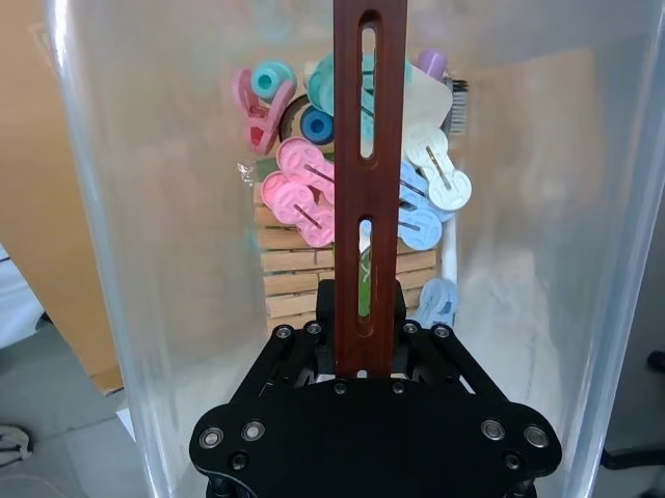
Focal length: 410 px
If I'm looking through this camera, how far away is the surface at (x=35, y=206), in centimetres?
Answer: Maybe 41.4 cm.
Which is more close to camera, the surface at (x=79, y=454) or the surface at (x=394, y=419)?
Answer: The surface at (x=394, y=419) is in front.
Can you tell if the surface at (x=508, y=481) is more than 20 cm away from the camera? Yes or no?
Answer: no
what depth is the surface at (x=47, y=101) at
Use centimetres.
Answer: The camera is 38.9 cm from the surface at (x=47, y=101).
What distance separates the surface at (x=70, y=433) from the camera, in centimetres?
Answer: 101.3 cm or so.
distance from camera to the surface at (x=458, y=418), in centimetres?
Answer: It's roughly 11.2 cm from the lens.
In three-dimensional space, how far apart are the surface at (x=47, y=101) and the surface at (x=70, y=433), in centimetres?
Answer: I get 95.0 cm.
